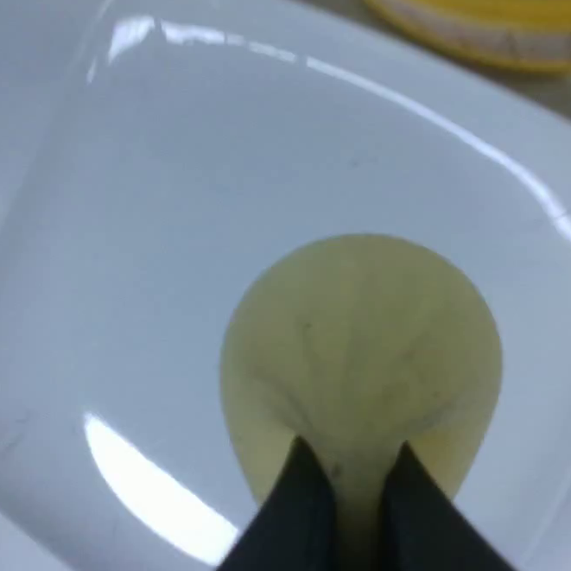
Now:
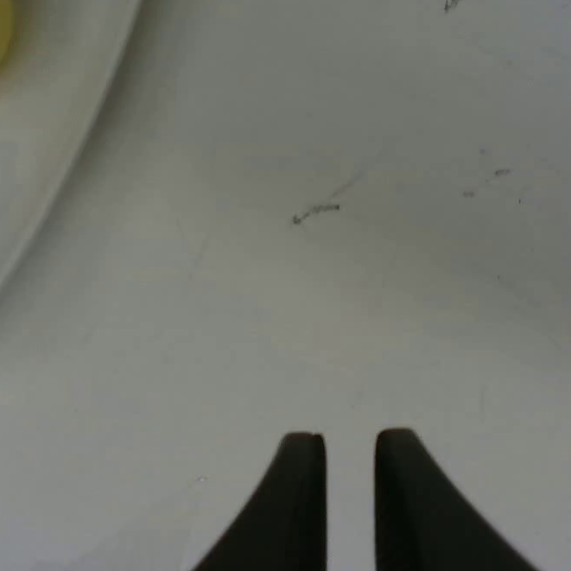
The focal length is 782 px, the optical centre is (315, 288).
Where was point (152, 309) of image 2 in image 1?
out of view
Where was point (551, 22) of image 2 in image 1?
out of view
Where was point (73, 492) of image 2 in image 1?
out of view
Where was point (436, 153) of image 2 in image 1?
out of view
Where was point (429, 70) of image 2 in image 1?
out of view
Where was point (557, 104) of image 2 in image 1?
out of view
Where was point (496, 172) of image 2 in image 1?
out of view
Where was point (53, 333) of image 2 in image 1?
out of view
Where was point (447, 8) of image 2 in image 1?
out of view
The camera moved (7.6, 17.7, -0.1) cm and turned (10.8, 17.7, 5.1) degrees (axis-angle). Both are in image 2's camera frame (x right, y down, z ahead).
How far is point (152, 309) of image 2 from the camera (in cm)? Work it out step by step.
Match in image 1: out of view, so can't triangulate
Depth by eye ≈ 25.7 cm
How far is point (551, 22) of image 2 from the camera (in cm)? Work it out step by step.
Match in image 1: out of view, so can't triangulate
Depth by eye ≈ 26.8 cm
